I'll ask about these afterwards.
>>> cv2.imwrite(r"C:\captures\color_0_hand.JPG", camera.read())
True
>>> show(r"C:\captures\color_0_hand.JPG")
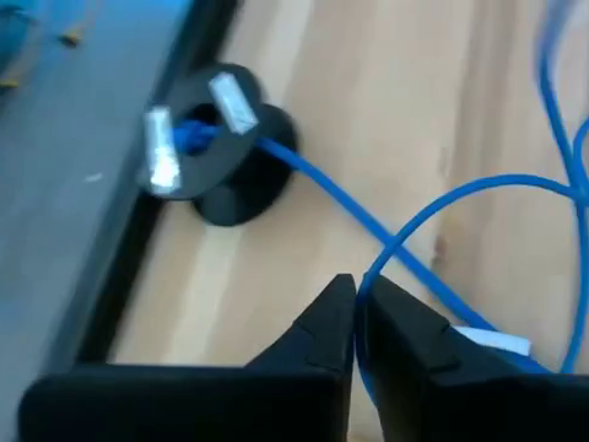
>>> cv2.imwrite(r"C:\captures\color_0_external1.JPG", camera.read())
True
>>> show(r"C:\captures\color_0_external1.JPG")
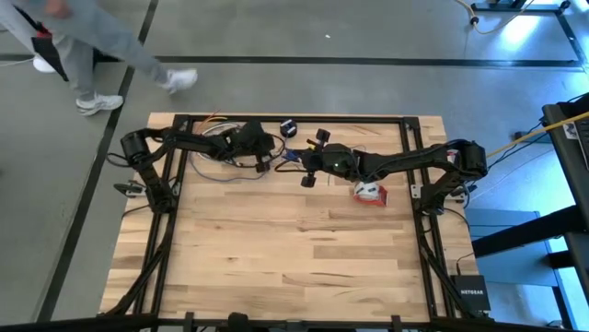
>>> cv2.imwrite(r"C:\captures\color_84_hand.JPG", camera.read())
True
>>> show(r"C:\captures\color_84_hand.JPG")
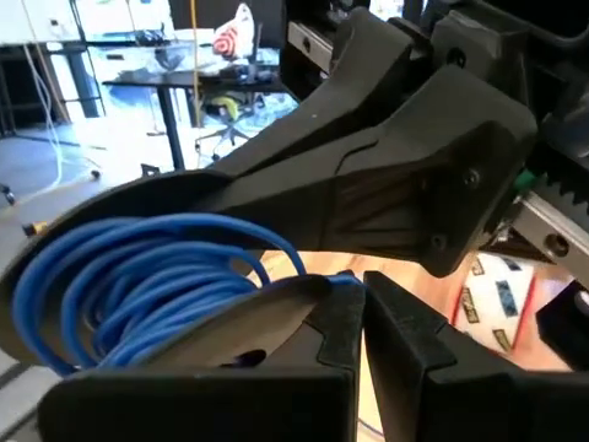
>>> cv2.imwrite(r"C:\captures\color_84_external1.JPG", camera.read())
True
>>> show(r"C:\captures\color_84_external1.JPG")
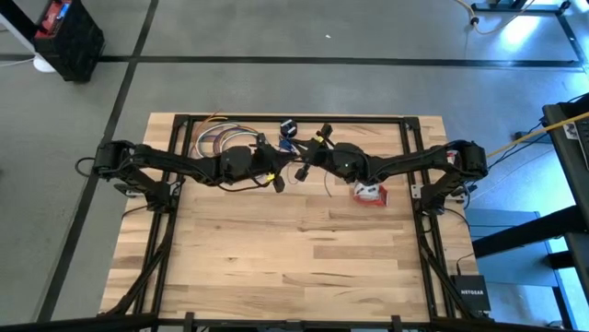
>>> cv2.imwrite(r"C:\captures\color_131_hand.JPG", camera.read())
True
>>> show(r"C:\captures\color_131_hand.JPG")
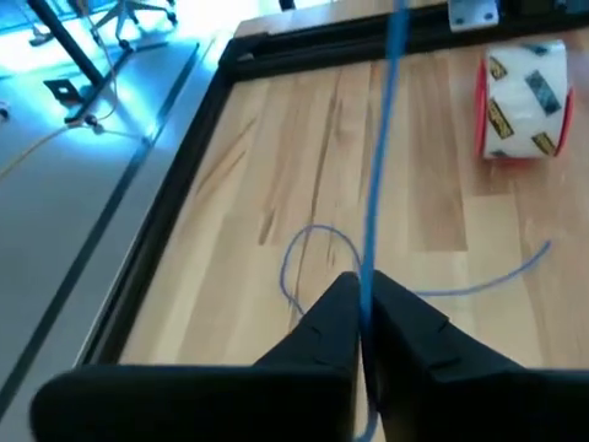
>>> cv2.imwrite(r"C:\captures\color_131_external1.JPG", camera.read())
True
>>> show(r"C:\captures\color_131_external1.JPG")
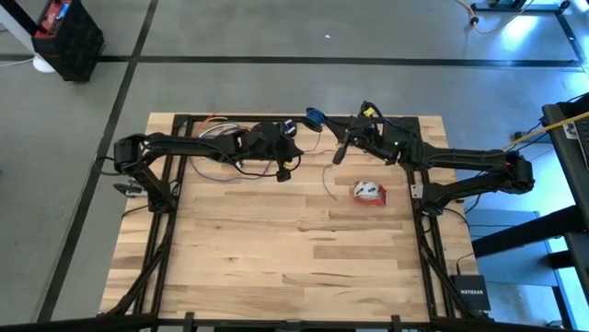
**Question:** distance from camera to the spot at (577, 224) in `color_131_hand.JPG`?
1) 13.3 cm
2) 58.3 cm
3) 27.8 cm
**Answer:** 3) 27.8 cm

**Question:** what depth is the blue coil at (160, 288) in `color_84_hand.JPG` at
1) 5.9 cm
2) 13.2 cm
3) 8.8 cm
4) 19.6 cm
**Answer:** 3) 8.8 cm

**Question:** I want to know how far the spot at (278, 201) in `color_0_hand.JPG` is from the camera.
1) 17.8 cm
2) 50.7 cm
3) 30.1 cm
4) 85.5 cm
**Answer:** 1) 17.8 cm

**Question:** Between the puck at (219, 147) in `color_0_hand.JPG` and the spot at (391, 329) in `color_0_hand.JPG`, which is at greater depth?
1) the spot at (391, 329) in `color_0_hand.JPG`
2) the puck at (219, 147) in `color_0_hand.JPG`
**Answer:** 2) the puck at (219, 147) in `color_0_hand.JPG`

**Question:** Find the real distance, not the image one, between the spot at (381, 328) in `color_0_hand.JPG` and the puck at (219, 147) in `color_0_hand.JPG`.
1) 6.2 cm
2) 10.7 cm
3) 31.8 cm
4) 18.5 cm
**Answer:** 2) 10.7 cm

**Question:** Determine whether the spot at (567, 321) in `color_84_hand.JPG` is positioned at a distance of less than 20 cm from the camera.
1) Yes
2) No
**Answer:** 1) Yes

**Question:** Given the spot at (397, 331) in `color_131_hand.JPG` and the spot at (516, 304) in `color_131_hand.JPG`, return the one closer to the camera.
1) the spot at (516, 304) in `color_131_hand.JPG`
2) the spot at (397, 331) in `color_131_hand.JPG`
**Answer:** 2) the spot at (397, 331) in `color_131_hand.JPG`

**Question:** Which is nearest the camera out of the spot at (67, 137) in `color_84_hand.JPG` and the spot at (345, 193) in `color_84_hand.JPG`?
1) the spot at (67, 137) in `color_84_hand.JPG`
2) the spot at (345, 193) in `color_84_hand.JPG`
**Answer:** 2) the spot at (345, 193) in `color_84_hand.JPG`

